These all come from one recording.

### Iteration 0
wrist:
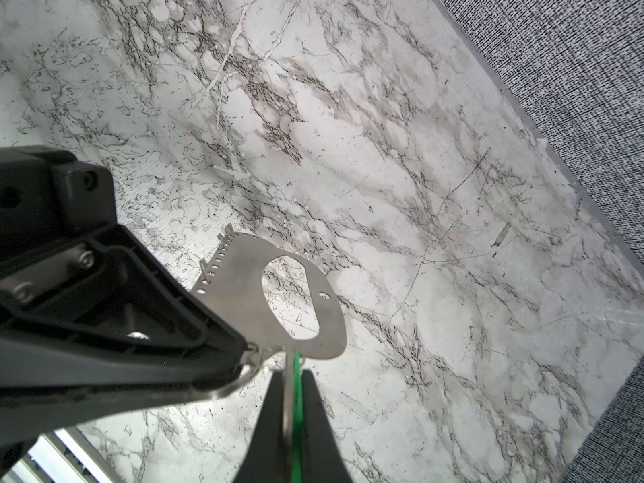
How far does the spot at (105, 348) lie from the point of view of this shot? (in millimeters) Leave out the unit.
72
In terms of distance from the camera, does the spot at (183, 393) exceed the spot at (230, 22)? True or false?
false

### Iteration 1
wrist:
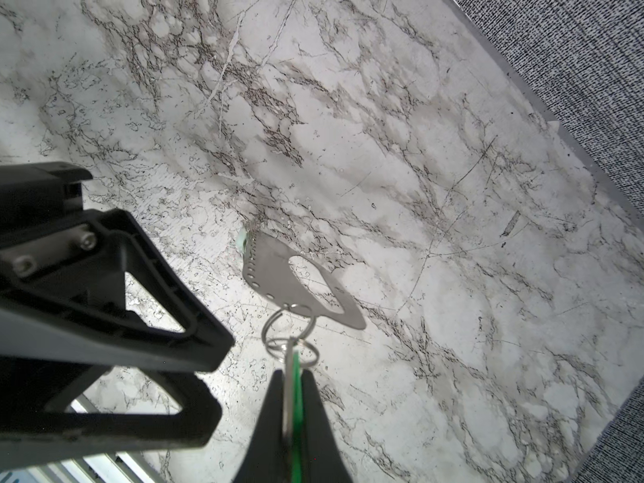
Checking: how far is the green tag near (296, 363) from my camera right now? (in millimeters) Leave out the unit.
93

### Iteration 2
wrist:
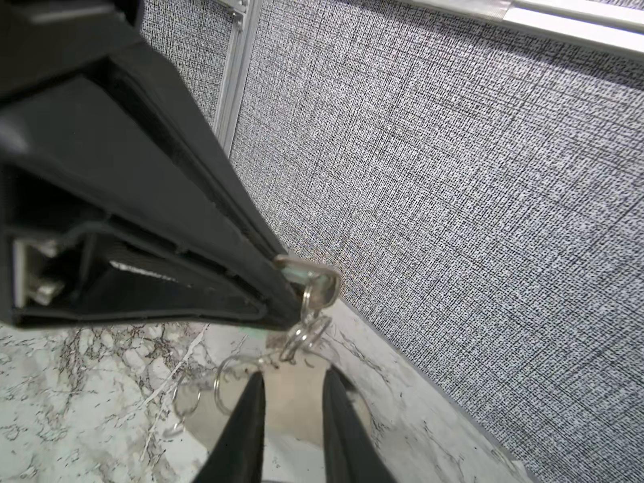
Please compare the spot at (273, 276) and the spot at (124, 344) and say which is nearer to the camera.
spot at (273, 276)

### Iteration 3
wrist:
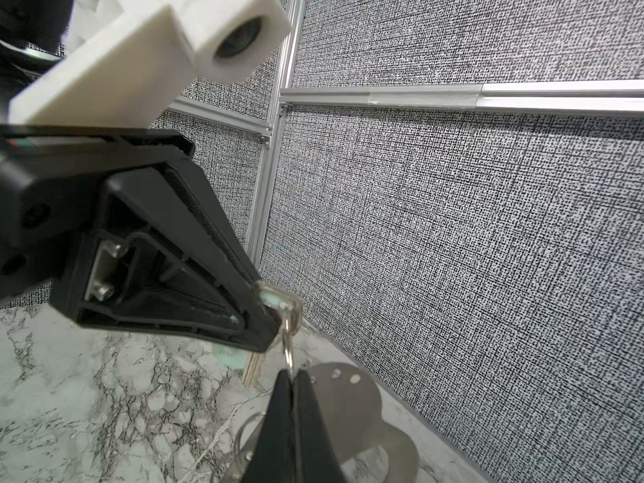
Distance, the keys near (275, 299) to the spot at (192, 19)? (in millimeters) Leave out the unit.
91
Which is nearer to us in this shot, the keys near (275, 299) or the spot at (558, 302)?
keys near (275, 299)
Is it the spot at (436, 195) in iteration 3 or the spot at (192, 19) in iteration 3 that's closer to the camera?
spot at (192, 19) in iteration 3
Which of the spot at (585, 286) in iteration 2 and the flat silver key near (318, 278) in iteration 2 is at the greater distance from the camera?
spot at (585, 286) in iteration 2
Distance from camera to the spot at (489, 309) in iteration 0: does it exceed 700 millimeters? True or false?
false
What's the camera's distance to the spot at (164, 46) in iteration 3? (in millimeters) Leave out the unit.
78
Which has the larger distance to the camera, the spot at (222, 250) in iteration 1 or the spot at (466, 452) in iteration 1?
spot at (466, 452) in iteration 1
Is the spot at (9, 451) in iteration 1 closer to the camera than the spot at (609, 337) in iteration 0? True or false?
true
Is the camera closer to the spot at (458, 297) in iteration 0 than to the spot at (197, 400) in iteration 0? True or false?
false
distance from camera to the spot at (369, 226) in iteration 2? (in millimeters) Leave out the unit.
535
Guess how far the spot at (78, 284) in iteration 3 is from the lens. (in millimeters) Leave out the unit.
93
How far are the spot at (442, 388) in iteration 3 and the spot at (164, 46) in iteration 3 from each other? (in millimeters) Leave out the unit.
554
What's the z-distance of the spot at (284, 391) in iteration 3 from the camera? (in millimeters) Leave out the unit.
81
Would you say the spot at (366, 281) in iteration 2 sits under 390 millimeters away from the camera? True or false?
false
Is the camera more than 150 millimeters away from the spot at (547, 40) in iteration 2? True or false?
true
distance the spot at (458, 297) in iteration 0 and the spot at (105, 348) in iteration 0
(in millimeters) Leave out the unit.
420
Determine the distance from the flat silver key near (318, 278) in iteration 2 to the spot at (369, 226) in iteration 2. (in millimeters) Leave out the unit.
460
